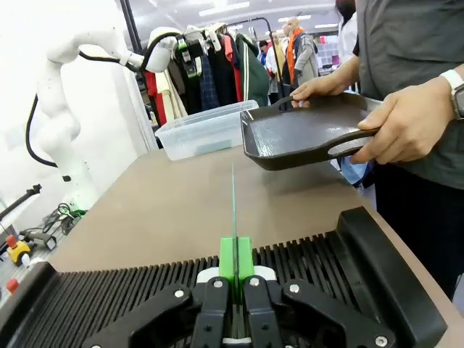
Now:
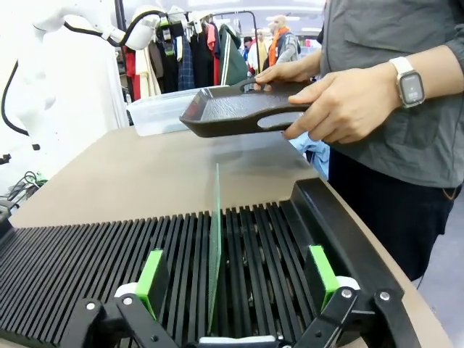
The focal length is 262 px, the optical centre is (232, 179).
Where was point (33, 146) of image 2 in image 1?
[63, 177]
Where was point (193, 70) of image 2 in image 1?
[214, 83]
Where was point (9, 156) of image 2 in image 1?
[39, 186]
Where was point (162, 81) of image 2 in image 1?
[184, 97]
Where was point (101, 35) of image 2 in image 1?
[118, 61]
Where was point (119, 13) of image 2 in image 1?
[133, 33]
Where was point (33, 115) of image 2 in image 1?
[60, 148]
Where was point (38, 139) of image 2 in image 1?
[67, 170]
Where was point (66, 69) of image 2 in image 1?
[87, 94]
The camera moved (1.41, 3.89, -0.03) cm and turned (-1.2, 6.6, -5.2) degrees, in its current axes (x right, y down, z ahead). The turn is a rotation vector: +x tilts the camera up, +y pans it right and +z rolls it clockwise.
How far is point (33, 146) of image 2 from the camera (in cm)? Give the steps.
Same point in image 1: (63, 177)
Lens distortion: too large to triangulate
Depth by eye ≈ 78.5 cm
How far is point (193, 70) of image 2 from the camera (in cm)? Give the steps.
Same point in image 1: (214, 83)
Lens distortion: too large to triangulate
Depth by eye ≈ 180.7 cm
